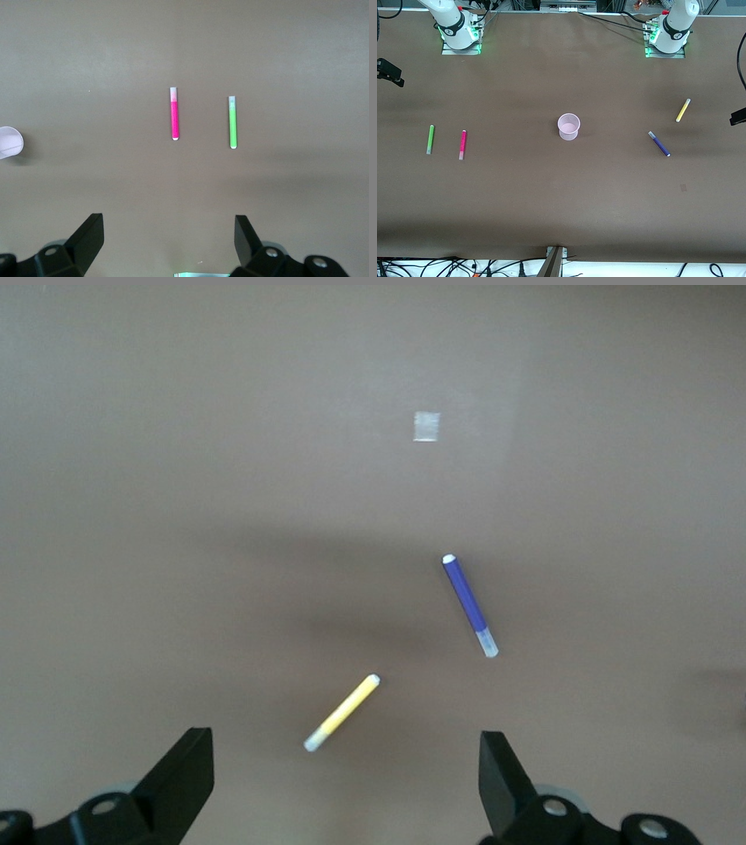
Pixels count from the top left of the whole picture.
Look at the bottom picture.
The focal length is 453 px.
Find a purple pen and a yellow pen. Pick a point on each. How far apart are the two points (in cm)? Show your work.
Purple pen: at (467, 605), depth ~ 51.5 cm
Yellow pen: at (344, 712), depth ~ 55.8 cm
Difference across the image ~ 19.8 cm
Depth difference = 55.8 - 51.5 = 4.3 cm
Total distance = sqrt(difference across the image**2 + depth difference**2) = sqrt(19.8**2 + 4.3**2) = 20.3 cm
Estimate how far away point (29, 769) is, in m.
0.606
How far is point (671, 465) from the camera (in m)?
0.481
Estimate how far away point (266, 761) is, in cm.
58.7
